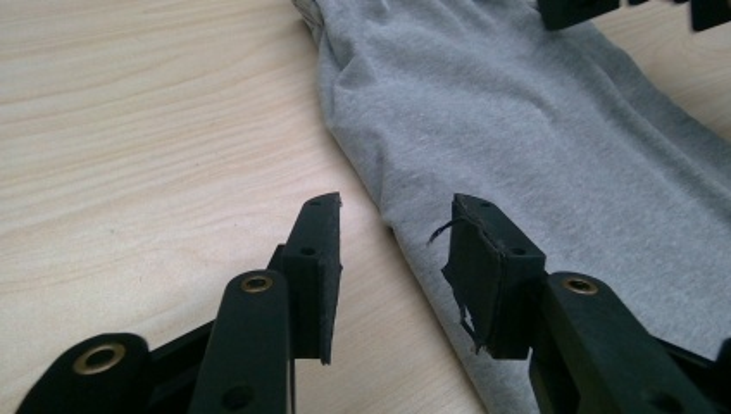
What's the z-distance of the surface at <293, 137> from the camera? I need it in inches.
8.0 inches

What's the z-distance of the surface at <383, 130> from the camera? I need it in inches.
7.7 inches

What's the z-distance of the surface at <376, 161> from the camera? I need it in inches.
7.6 inches

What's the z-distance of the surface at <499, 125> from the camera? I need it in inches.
8.5 inches

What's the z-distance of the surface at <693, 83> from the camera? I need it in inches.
10.9 inches

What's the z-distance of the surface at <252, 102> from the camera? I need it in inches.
8.3 inches

